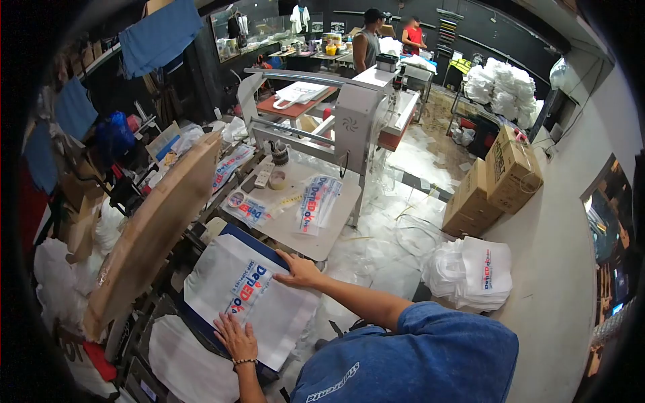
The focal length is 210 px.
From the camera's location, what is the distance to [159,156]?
138.3 cm

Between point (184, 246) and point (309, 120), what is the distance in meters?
1.47

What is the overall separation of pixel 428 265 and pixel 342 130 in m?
0.82

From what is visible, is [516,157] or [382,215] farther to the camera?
[382,215]

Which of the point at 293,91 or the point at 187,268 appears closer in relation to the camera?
the point at 187,268

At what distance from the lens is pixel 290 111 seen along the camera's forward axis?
1.24m

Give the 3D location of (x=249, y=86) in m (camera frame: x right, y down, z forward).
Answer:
(-0.514, -0.704, 1.045)

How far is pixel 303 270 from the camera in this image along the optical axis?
0.55 m

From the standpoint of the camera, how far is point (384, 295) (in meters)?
0.40

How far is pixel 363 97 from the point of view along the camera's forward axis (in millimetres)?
764

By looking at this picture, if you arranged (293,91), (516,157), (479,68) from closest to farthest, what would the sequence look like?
(516,157), (293,91), (479,68)

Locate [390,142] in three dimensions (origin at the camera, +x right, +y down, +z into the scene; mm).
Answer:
(293, -308, 1013)

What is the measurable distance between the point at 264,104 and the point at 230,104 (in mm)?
1635

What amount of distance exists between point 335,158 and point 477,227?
120.0 cm

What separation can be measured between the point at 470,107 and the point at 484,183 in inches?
96.56

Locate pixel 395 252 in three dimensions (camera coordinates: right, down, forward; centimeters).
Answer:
(45.5, 37.6, 146.4)

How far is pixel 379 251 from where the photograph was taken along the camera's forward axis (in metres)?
1.47

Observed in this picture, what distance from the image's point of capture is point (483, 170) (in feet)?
4.03

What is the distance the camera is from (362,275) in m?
1.40

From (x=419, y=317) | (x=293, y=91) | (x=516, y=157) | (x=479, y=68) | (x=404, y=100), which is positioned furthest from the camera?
(x=479, y=68)

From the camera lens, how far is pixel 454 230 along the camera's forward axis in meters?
1.48

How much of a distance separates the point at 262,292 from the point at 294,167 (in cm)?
60.8

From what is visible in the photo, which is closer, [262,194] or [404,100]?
[262,194]
